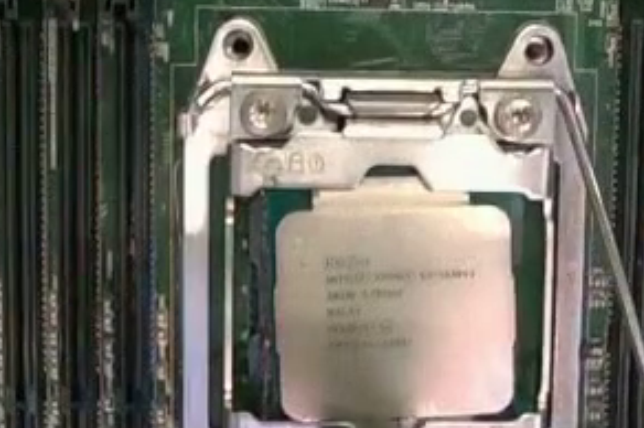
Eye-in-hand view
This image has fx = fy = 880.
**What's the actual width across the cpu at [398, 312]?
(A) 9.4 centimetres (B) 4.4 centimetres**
(B) 4.4 centimetres

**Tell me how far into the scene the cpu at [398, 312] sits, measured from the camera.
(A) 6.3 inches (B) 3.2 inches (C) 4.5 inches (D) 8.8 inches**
(A) 6.3 inches

